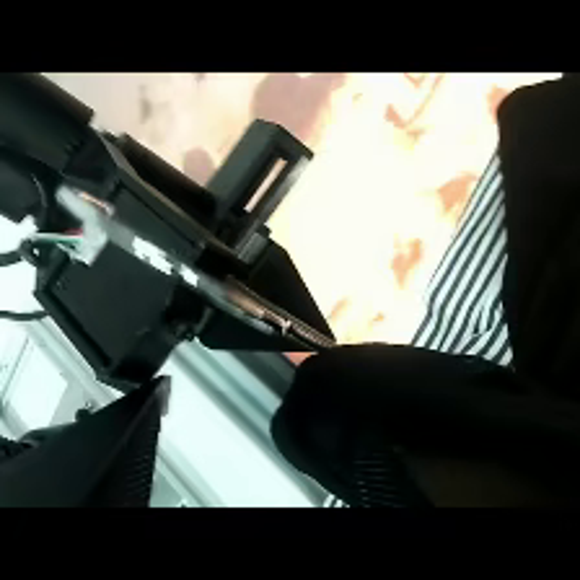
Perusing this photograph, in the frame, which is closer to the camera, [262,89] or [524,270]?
[524,270]

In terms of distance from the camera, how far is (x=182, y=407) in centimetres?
54.4

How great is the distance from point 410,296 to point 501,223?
0.084 m

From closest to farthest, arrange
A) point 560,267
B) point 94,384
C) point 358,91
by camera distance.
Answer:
point 560,267
point 358,91
point 94,384

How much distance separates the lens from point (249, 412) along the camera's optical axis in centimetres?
49.8

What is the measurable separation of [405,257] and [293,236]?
9.2 centimetres

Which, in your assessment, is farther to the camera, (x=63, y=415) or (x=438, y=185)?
(x=63, y=415)

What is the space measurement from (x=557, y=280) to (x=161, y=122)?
1.216ft

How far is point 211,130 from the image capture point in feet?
1.651

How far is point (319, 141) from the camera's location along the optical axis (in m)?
0.440

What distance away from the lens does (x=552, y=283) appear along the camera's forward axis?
1.003 ft

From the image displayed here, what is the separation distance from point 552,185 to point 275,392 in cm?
25.8

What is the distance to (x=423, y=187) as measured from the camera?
1.286ft

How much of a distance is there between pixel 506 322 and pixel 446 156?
119mm

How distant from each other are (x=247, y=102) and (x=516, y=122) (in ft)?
0.751

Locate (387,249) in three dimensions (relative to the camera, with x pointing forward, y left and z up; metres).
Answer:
(0.408, -0.093, 0.049)

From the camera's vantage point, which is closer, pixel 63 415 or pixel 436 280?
pixel 436 280

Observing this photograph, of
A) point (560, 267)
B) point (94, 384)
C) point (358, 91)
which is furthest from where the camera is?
point (94, 384)

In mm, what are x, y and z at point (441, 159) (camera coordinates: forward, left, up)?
(384, -123, 105)

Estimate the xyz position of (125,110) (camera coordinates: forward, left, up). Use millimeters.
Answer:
(567, 120, 202)

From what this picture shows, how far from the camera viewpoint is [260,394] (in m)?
0.491

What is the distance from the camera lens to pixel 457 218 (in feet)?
1.243

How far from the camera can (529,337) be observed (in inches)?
12.40
